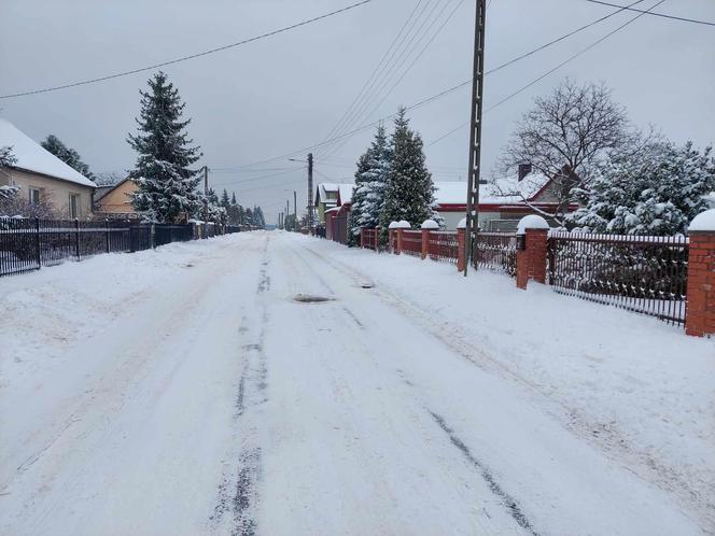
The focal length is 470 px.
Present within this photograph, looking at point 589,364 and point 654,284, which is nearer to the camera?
point 589,364

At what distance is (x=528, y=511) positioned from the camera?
2.88m

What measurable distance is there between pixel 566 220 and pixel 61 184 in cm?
2943

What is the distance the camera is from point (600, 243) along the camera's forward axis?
8.58 metres

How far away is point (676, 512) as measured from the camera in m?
2.92

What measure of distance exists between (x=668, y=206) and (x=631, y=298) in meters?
2.93

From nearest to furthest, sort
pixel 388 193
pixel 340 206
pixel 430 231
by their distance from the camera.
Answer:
pixel 430 231 → pixel 388 193 → pixel 340 206

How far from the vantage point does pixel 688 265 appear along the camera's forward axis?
630 centimetres

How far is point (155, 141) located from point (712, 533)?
31.5 metres

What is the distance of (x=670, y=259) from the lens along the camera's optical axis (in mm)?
7172

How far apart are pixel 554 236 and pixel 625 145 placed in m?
17.6

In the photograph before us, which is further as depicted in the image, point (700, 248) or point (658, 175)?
point (658, 175)

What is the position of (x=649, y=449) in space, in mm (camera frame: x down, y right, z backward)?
(1434, 2311, -3738)

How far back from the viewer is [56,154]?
172 feet

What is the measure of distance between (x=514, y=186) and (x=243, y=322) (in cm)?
2647

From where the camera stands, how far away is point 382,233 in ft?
81.5

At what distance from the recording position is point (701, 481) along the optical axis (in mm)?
3277

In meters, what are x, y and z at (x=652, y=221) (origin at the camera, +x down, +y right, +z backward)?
(-0.96, 6.01, -9.65)

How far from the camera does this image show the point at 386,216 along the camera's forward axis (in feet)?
79.2

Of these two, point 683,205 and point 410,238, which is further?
point 410,238

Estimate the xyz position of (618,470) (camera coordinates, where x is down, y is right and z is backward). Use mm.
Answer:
(1464, 1883, -3410)

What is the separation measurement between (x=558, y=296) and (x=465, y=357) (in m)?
4.16

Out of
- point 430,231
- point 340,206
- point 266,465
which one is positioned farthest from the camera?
point 340,206
